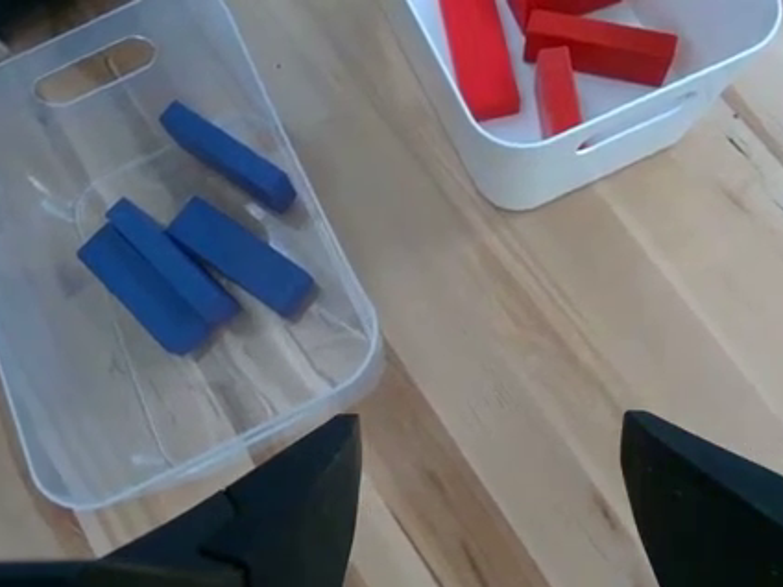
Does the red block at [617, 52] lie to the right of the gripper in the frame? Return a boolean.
True

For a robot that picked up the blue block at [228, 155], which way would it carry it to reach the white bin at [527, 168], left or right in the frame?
right

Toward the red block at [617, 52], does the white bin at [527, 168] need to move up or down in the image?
up

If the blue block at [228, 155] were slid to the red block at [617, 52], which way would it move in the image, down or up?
up

